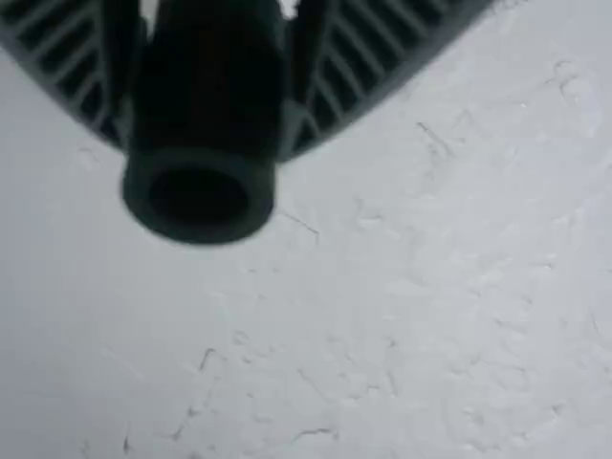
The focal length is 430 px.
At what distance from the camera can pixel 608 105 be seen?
19.9 cm

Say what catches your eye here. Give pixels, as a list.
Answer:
- black sleeve [198, 185]
